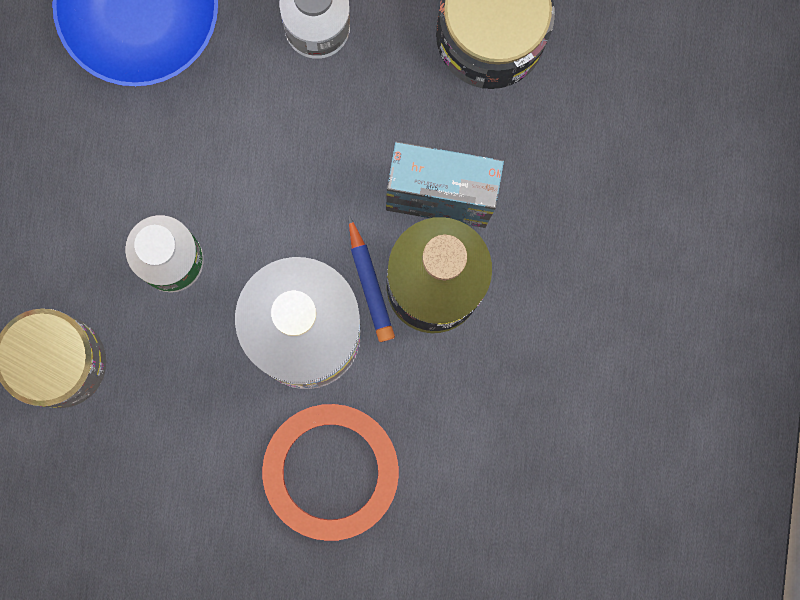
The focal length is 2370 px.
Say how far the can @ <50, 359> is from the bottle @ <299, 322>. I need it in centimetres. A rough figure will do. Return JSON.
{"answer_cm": 28}
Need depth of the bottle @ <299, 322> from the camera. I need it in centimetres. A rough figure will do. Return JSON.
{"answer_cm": 159}
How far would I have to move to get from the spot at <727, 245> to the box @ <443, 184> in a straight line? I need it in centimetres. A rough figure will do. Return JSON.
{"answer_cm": 29}
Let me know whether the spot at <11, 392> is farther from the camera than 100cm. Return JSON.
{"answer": true}
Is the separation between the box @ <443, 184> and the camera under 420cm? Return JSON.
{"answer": true}
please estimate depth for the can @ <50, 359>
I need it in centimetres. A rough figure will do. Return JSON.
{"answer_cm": 179}
